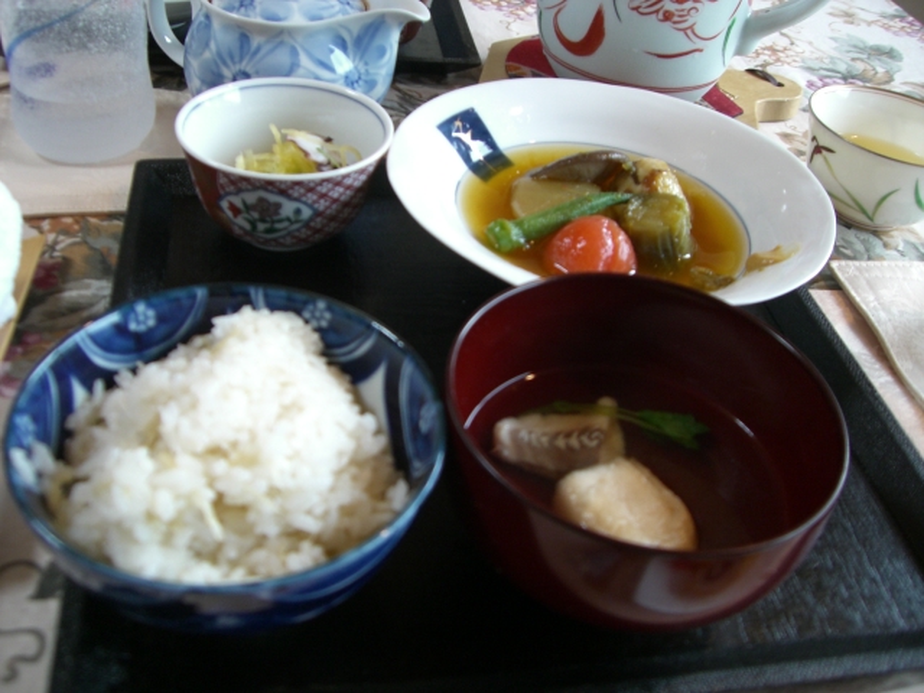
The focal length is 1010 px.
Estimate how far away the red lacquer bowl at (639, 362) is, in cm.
33.0
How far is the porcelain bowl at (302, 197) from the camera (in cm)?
46.5
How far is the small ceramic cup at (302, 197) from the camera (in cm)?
46.5
